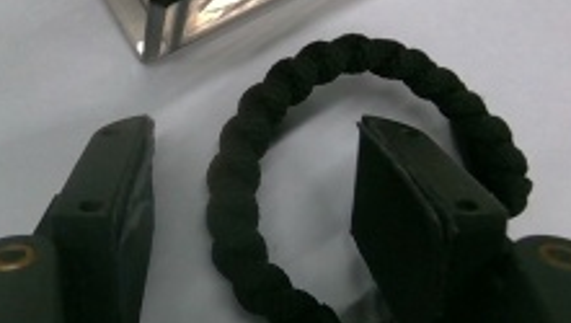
Who's farther from the camera here, the point at (x=73, y=233) or the point at (x=236, y=202)?
point at (x=236, y=202)

quick q: the point at (x=541, y=197) farther from cam than the point at (x=27, y=200)?
yes

Which of the point at (x=24, y=280) or the point at (x=334, y=148) is the shorter distance from the camera?
point at (x=24, y=280)

The point at (x=27, y=200) from the point at (x=78, y=9), distance in centimeters? Just the number.
4.2

